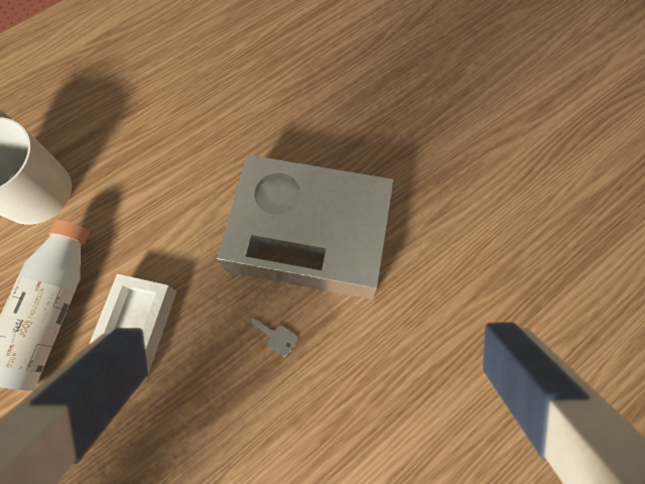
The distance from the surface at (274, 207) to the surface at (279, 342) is 0.12 m.
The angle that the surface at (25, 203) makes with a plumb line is 3°.
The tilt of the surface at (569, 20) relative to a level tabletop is 0°.
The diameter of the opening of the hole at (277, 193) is 0.04 m.
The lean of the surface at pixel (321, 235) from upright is 90°.
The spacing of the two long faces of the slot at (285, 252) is 0.02 m.
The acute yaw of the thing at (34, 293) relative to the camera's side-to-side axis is 78°.
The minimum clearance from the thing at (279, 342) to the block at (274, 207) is 0.04 m.
